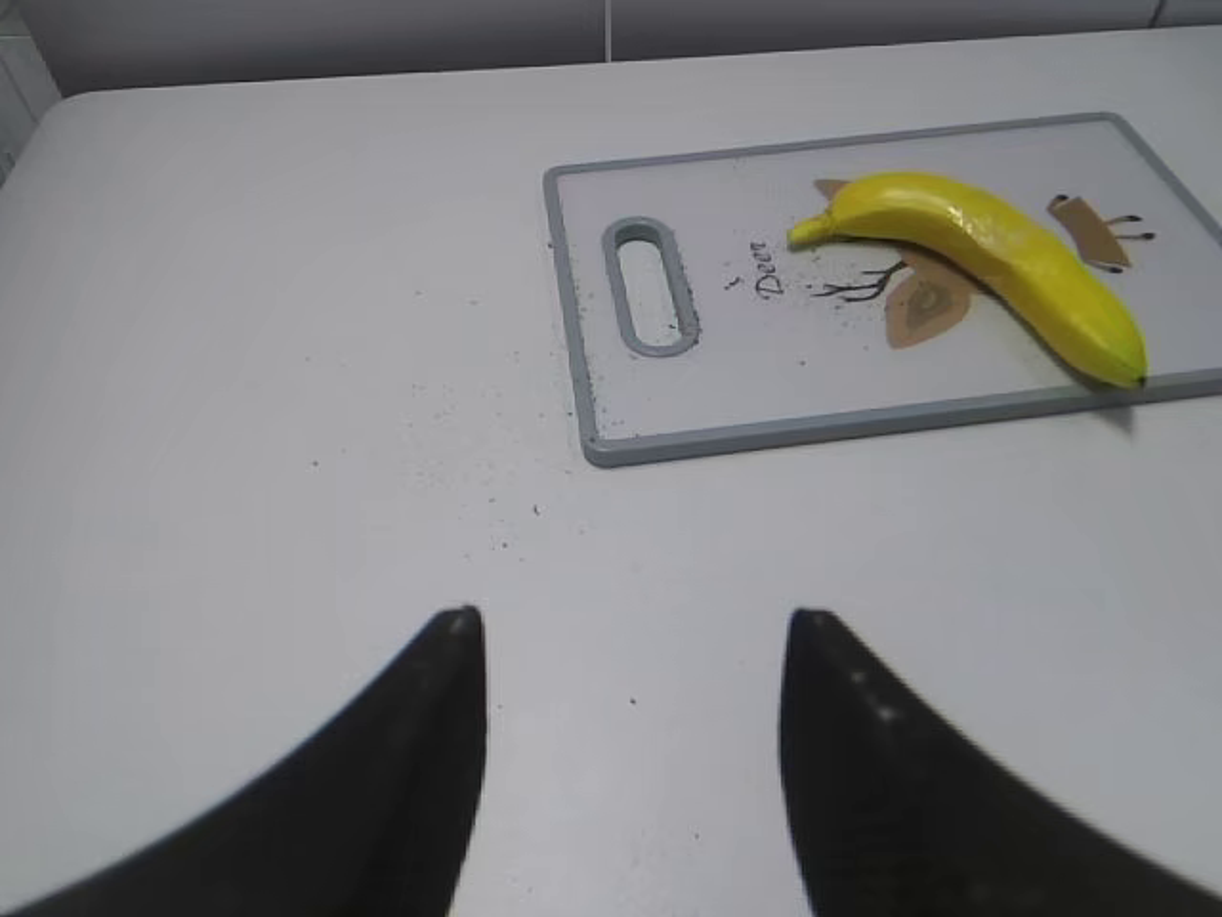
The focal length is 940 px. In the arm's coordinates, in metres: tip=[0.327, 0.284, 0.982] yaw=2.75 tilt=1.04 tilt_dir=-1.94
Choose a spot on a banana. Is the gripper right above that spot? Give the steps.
Banana: pixel (951, 218)
Where the gripper would land: below the picture
Error right in the picture: about 0.159 m
Error up in the picture: about 0.335 m
Picture right, in the arm's axes = (cos(yaw), sin(yaw)) = (cos(2.75), sin(2.75)) = (-0.924, 0.382)
Picture up, in the arm's axes = (-sin(yaw), cos(yaw)) = (-0.382, -0.924)
Move = error right * picture right + error up * picture up = 0.159 * (-0.924, 0.382) + 0.335 * (-0.382, -0.924) = (-0.275, -0.249) m
New position = tip + move = (0.327, 0.284) + (-0.275, -0.249) = (0.052, 0.035) m
Length of the move = sqrt((-0.275)^2 + (-0.249)^2) = 0.371 m
Lined up (within 0.02 m)? 0.371 >= 0.02, so no
